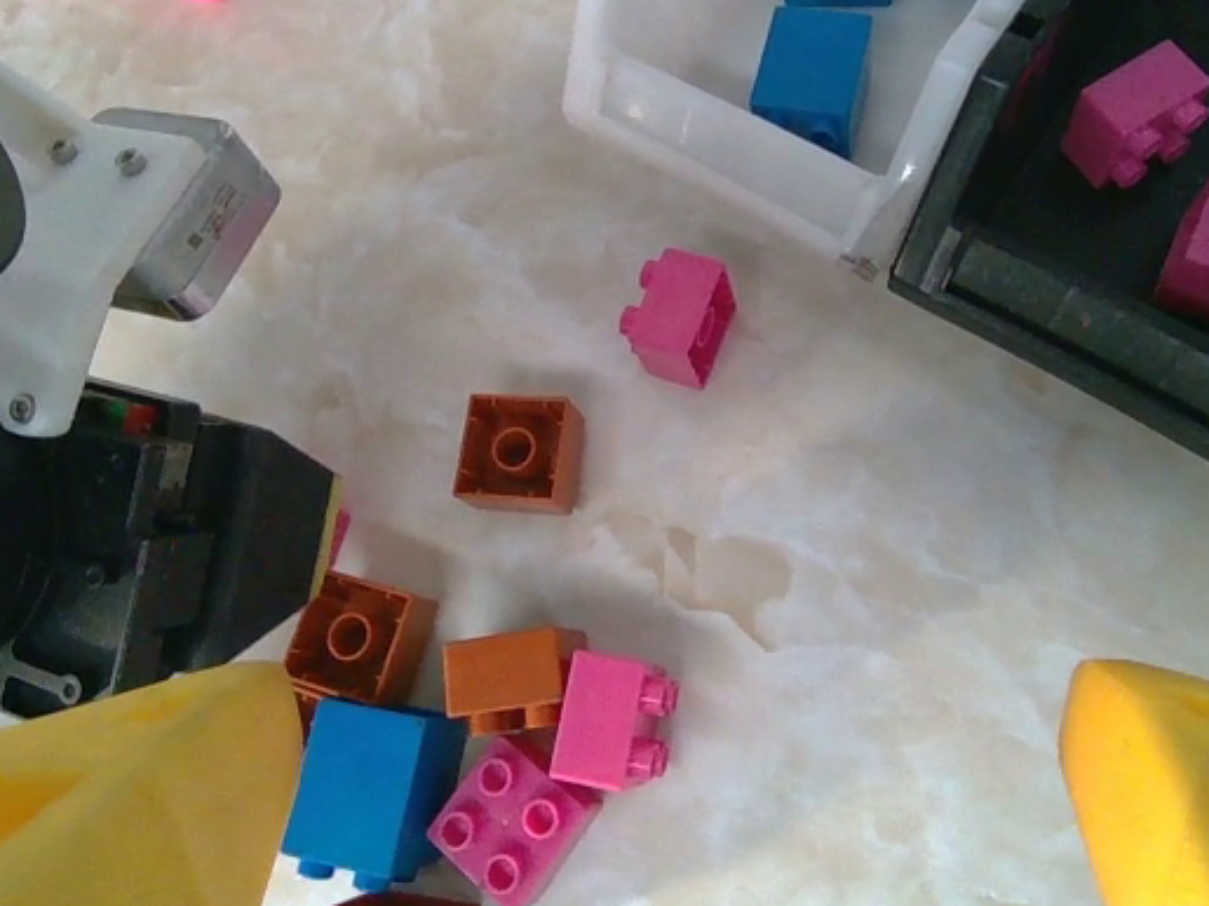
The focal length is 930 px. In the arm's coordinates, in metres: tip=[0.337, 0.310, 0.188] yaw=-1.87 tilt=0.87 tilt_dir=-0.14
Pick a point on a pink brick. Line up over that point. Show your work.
Pink brick: at (1137, 116)
Going straight down, the gripper lands at: (796, 737)
Gap right in the image ~ 0.110 m
Gap up in the image ~ 0.164 m
Image right, in the arm's axes = (cos(yaw), sin(yaw)) = (cos(-1.87), sin(-1.87)) = (-0.295, -0.956)
Image up, in the arm's axes = (-sin(yaw), cos(yaw)) = (0.956, -0.295)
Move = gap right * image right + gap up * image up = 0.110 * (-0.295, -0.956) + 0.164 * (0.956, -0.295) = (0.124, -0.154) m
Target = tip + move = (0.337, 0.310) + (0.124, -0.154) = (0.461, 0.156) m
Distance to move = sqrt(0.124**2 + (-0.154)**2) = 0.198 m
Lined up before the move (within 0.02 m)? 0.198 >= 0.02, so no
